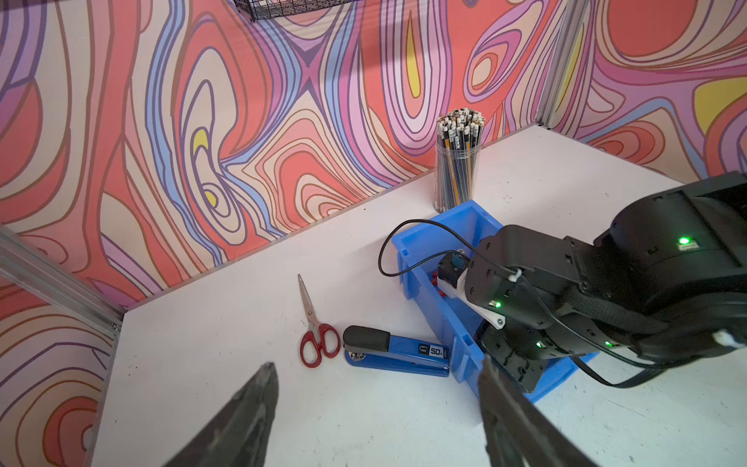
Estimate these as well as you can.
lateral correction for the blue stapler at pixel (397, 356): right
fingers to the blue stapler at pixel (397, 356) forward along the tool axis: 17.5 cm
